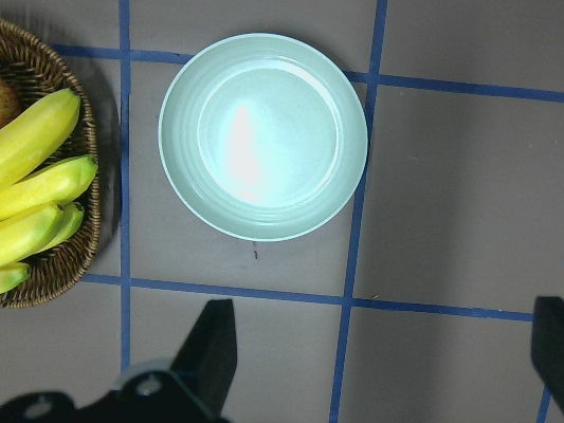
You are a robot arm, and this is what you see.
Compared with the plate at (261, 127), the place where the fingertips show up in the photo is lower.
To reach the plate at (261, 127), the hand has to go left.
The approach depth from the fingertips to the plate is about 12.9 inches.
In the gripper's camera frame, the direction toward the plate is up.
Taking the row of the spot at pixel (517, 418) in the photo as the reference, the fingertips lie above it.
